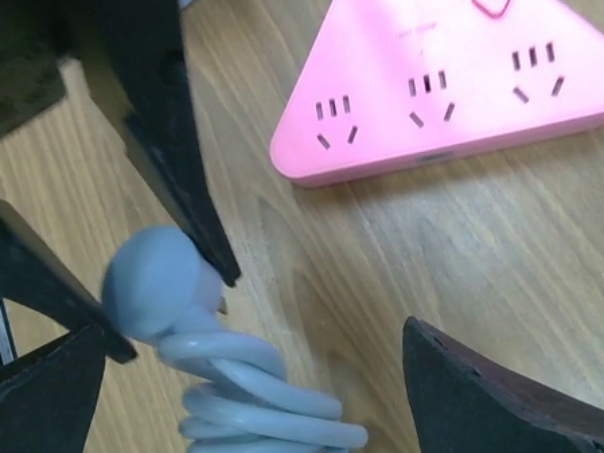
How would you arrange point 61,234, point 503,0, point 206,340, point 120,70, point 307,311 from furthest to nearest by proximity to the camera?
point 61,234
point 307,311
point 503,0
point 206,340
point 120,70

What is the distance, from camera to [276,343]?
264mm

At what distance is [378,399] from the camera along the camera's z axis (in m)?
0.24

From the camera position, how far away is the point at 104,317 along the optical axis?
5.79 inches

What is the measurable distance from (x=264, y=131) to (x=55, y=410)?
209 millimetres

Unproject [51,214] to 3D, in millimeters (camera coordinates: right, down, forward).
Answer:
(-160, -8, 332)

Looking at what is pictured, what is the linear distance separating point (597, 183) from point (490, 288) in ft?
0.21

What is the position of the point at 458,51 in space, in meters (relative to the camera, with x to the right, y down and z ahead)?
(0.065, -0.073, 0.232)

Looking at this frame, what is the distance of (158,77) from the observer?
12.1 cm

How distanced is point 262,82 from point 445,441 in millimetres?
235

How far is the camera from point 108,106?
0.453 ft

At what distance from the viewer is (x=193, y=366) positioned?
0.15m

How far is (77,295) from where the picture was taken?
0.450ft

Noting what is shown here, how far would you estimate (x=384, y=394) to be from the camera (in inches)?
9.51

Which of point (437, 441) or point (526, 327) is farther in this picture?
point (526, 327)

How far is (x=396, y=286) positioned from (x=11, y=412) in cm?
18.8

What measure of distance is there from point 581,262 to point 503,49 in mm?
95

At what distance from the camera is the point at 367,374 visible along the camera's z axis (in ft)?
0.81

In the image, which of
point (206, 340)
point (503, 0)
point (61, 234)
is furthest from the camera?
point (61, 234)

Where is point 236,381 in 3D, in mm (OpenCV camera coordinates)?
(-18, 42, 143)

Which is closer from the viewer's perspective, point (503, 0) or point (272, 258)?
point (503, 0)

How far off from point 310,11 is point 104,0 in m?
0.22

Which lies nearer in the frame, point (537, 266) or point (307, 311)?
point (537, 266)
